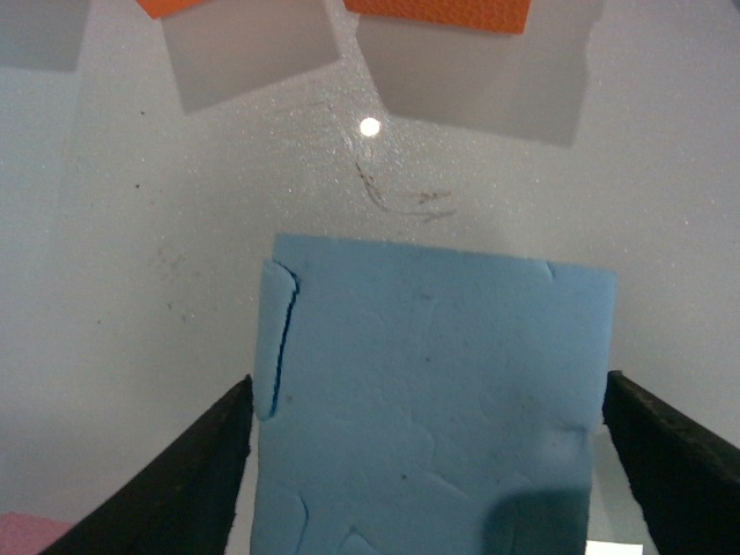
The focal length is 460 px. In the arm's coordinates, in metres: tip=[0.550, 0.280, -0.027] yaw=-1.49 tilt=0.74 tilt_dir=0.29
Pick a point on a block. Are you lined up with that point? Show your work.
Block: pixel (428, 404)
Going straight down, the gripper lands at: (407, 386)
Gap right in the picture: about 0.006 m
Gap up in the picture: about -0.002 m
Picture right, in the arm's axes = (cos(yaw), sin(yaw)) = (cos(-1.49), sin(-1.49)) = (0.081, -0.997)
Picture up, in the arm's axes = (-sin(yaw), cos(yaw)) = (0.997, 0.081)
Move = gap right * picture right + gap up * picture up = 0.006 * (0.081, -0.997) + (-0.002) * (0.997, 0.081) = (-0.002, -0.006) m
Goal = tip + move = (0.550, 0.280) + (-0.002, -0.006) = (0.548, 0.274) m
Length of the move = sqrt((-0.002)^2 + (-0.006)^2) = 0.006 m
Lined up (within 0.02 m)? 0.006 < 0.02, so yes
